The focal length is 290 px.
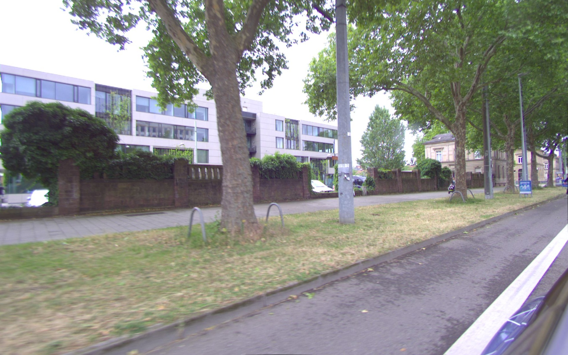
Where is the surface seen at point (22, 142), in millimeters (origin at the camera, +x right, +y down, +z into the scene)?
(-10027, -1173, 11405)

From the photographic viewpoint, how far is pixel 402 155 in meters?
50.3

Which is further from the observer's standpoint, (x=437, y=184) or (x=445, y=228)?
(x=437, y=184)

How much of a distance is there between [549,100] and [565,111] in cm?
226

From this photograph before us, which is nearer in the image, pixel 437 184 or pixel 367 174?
pixel 367 174

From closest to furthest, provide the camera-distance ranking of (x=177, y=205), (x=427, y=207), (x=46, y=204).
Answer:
(x=46, y=204) < (x=427, y=207) < (x=177, y=205)

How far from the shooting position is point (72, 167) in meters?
12.1

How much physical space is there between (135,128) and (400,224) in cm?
5234

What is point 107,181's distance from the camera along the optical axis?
42.8ft

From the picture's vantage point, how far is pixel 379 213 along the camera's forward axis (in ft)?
37.9

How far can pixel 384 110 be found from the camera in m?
53.5

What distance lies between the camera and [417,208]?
1317 centimetres

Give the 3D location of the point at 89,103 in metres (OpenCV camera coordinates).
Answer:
(-27.14, -9.66, 41.85)

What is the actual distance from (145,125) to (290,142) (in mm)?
31411

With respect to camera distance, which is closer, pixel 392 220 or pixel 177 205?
pixel 392 220

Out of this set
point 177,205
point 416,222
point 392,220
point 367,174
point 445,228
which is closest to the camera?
point 445,228

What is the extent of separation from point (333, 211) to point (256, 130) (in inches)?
2041

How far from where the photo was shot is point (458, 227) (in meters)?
7.87

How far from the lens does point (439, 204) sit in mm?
15444

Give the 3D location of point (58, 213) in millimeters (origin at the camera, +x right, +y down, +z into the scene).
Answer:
(-8872, 1504, 11756)

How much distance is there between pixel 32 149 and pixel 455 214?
52.3ft

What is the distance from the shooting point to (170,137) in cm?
4926

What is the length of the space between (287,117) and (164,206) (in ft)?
181
